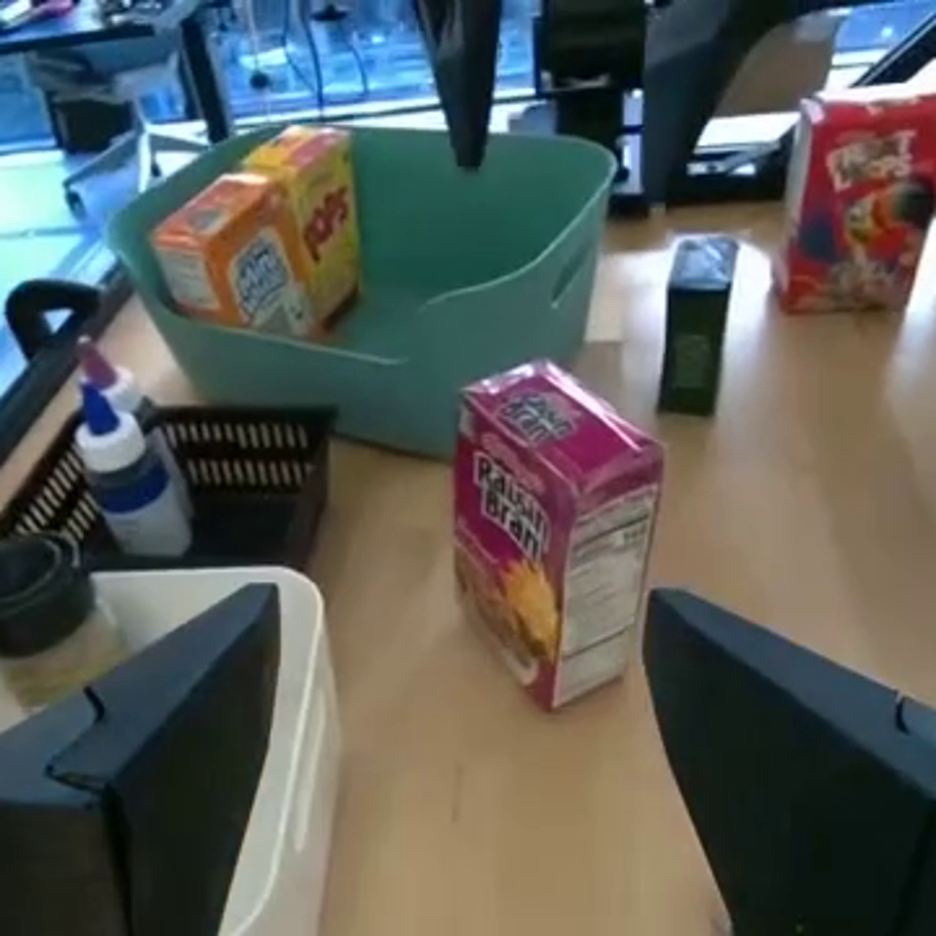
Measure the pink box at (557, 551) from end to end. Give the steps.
Physical size ~ 13.3 cm
Edges: (557, 367), (557, 705)
Apparent size = 705 - 367 = 338 px
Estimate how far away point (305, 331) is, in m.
0.538
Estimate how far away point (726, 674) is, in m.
0.084
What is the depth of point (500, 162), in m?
0.511
